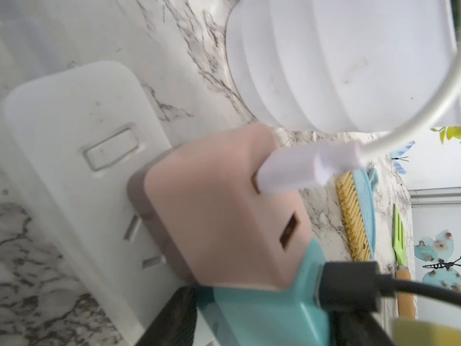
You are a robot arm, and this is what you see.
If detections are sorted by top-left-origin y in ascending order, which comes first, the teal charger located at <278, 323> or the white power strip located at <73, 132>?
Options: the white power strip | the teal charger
the white power strip
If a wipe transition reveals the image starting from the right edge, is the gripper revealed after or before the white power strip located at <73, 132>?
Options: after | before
before
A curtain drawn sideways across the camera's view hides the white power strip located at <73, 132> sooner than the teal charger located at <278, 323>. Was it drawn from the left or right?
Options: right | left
left
